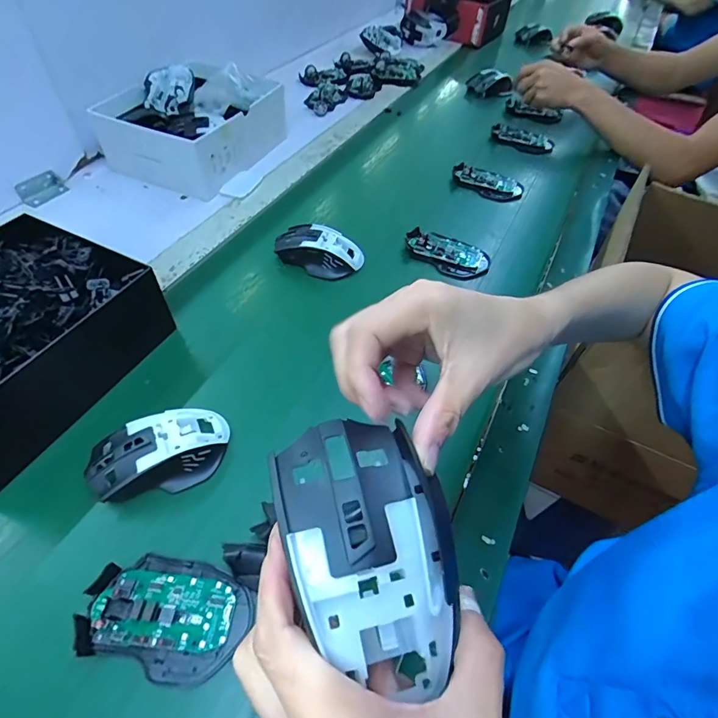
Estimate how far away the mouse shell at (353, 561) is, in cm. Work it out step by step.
Edge pixels: (338, 419), (408, 703)
Real size ≈ 12.2 cm
Size in pixels = √((408 - 338)² + (703 - 419)²) = 292 px
Focal length ≈ 430 px
Depth = focal length × real size / size in pixels = 430 × 12.2 / 292 = 18.0 cm
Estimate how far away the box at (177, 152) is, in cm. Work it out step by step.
Edge pixels: (95, 138), (286, 125)
Real size ≈ 31.2 cm
Size in pixels = √((286 - 95)² + (138 - 125)²) = 191 px
Depth = focal length × real size / size in pixels = 430 × 31.2 / 191 = 70.2 cm
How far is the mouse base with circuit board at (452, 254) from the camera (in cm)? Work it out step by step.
Edge pixels: (405, 238), (488, 270)
Real size ≈ 12.1 cm
Size in pixels = √((488 - 405)² + (270 - 238)²) = 89 px
Depth = focal length × real size / size in pixels = 430 × 12.1 / 89 = 58.5 cm
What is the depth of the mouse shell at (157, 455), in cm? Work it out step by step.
Edge pixels: (84, 476), (230, 433)
Real size ≈ 13.2 cm
Size in pixels = √((230 - 84)² + (476 - 433)²) = 152 px
Depth = focal length × real size / size in pixels = 430 × 13.2 / 152 = 37.3 cm
